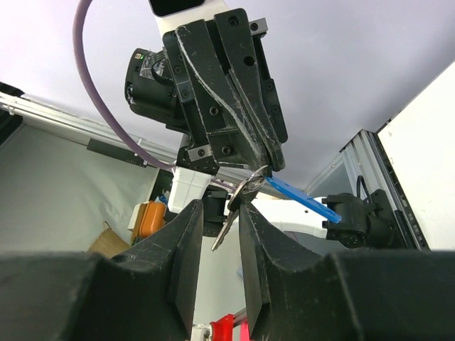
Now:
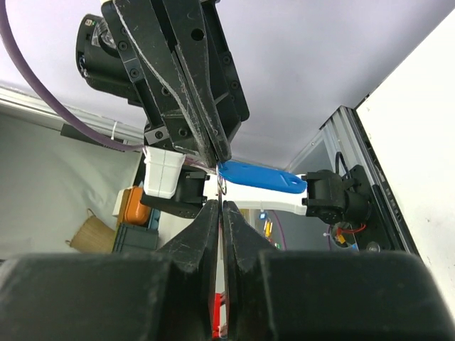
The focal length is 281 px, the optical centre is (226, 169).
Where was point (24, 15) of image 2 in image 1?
[66, 39]
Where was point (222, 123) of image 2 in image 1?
moved
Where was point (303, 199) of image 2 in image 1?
[323, 221]
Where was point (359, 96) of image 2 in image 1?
[380, 120]
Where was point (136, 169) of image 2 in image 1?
[152, 185]
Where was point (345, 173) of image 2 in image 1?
[366, 197]
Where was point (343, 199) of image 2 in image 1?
[364, 224]
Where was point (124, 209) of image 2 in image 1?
[139, 224]
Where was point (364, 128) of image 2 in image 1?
[385, 152]
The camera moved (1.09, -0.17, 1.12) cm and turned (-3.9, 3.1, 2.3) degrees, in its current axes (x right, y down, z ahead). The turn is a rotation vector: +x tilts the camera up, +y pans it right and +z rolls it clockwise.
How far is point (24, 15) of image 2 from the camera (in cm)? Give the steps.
Same point in image 1: (66, 39)
Lens distortion: small
With the camera's turn undone = (66, 39) rotated by (3.9, -3.1, -2.3) degrees = (33, 17)
Shift in x = 33 - 24 = 9 px, too small to triangulate
Estimated depth ~ 55.2 cm
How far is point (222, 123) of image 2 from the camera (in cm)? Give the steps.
Same point in image 1: it moved, so can't triangulate
Estimated depth ~ 19.9 cm
